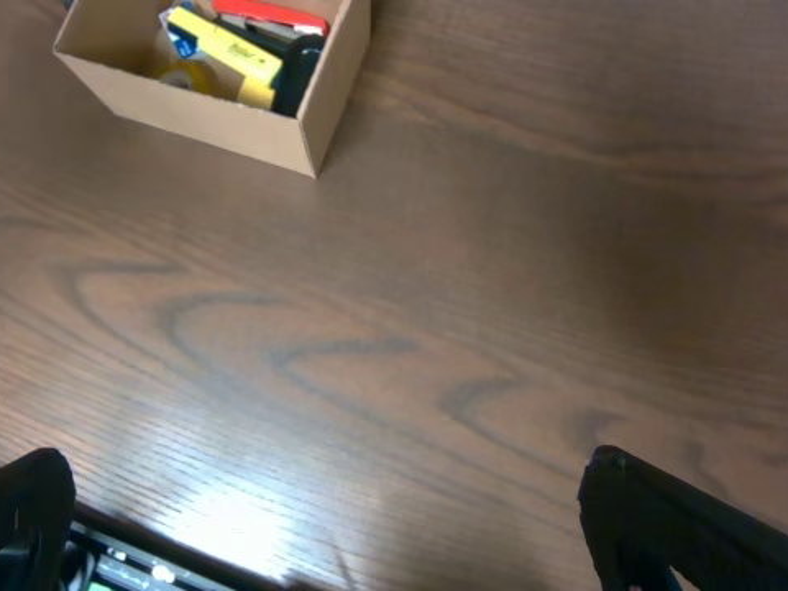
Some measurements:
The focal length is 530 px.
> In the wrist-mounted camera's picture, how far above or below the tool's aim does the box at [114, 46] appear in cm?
7.5 up
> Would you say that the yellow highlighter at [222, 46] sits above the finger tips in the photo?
yes
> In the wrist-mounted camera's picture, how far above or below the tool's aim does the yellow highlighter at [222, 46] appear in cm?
7.4 up
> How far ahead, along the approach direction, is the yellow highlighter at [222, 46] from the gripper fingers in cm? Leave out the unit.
40.7
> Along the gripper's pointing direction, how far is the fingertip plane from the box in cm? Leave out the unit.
40.1
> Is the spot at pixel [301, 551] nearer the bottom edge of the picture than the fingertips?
yes
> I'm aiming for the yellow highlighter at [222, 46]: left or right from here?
left
